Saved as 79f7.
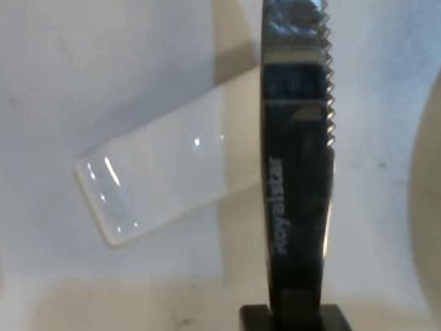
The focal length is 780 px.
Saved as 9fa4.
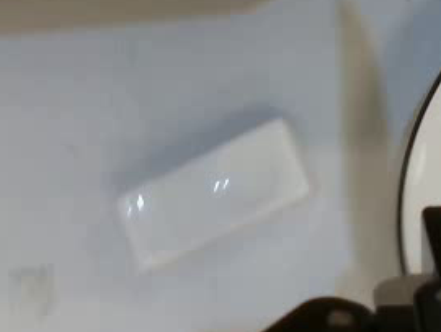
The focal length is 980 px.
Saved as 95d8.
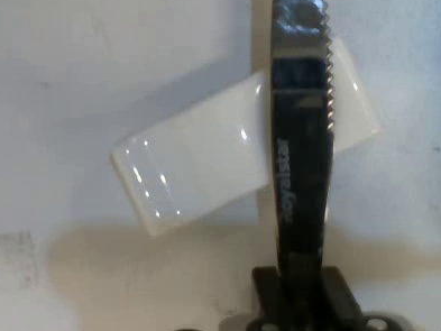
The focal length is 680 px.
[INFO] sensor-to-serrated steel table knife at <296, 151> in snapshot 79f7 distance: 17.0 cm
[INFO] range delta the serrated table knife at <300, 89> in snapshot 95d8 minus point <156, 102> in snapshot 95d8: -4.3 cm
